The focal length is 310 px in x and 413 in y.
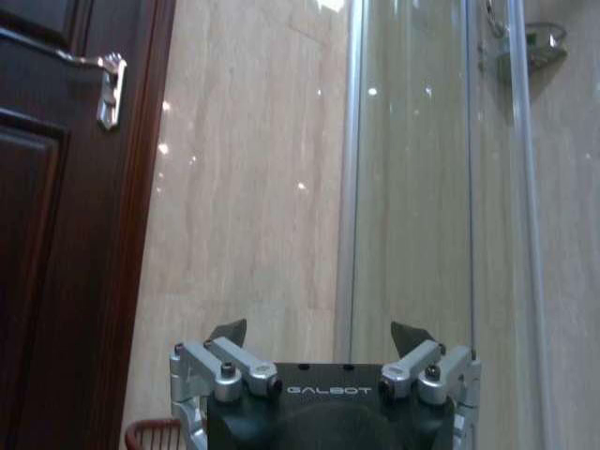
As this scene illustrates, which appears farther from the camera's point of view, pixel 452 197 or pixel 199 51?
pixel 199 51

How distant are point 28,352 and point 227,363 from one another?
0.763 metres

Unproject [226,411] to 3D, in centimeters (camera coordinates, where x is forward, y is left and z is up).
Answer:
(12.4, 3.2, -5.6)

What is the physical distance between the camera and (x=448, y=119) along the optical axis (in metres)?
0.643

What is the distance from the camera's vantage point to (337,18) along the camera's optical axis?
38.25 inches

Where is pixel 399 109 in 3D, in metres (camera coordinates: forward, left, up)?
(0.811, -0.256, 0.239)

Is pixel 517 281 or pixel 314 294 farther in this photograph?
pixel 314 294

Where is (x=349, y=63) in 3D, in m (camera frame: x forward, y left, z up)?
(0.966, -0.144, 0.394)

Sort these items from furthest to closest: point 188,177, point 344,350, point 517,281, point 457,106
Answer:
point 344,350
point 188,177
point 457,106
point 517,281

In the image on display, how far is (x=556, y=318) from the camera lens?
43.14 inches

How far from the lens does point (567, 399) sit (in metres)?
1.037

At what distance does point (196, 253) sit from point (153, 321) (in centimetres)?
14.1

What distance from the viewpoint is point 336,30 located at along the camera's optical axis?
964mm

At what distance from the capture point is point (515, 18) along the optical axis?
0.567m

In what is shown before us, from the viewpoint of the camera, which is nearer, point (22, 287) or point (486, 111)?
point (486, 111)

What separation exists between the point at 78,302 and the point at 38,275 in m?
0.087

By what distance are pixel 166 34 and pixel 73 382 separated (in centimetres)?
63.0

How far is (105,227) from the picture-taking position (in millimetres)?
718

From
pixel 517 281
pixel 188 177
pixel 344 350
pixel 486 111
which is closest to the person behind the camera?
pixel 517 281

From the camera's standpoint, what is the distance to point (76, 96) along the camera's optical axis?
720 mm

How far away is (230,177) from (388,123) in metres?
0.440

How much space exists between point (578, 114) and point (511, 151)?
906 millimetres

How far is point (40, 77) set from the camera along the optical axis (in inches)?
27.32
